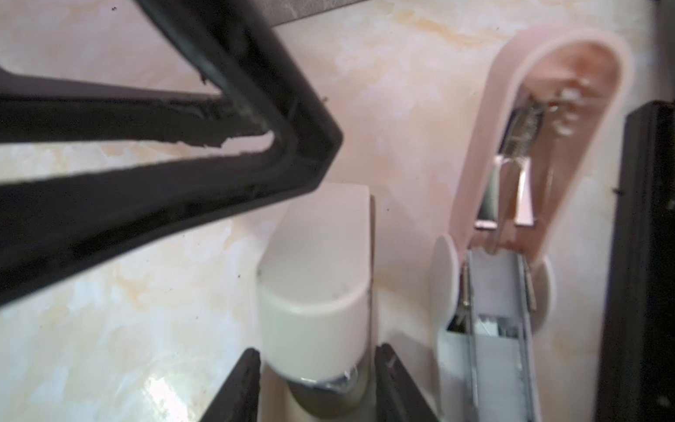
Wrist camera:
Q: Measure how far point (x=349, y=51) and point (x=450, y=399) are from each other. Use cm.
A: 15.4
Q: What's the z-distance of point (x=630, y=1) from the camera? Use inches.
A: 6.3
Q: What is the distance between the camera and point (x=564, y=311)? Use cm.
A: 10.7
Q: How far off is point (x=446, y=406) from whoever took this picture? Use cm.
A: 9.1
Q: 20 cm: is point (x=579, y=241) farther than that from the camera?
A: No.
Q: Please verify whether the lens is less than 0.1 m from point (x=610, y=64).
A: Yes.
